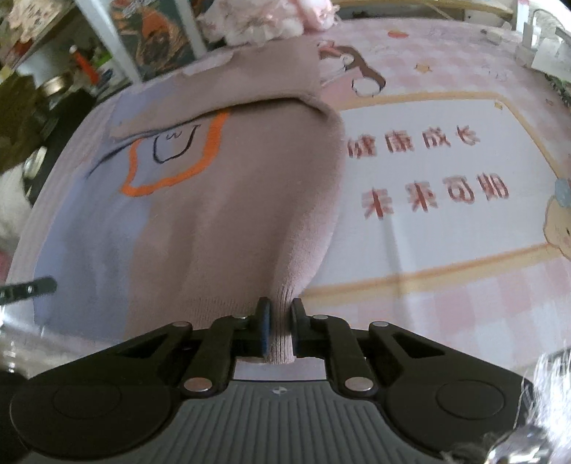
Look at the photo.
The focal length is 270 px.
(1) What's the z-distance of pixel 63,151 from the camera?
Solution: 486 millimeters from the camera.
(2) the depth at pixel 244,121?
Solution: That's 256 millimeters.
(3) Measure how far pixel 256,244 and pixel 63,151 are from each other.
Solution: Best guess: 641 millimeters.
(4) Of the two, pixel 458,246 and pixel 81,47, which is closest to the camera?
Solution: Pixel 458,246 is nearer.
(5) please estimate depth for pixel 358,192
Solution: That's 214 millimeters.
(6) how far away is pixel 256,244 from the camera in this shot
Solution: 178 millimeters or so.
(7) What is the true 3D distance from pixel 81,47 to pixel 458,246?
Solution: About 1069 millimeters, straight-line.
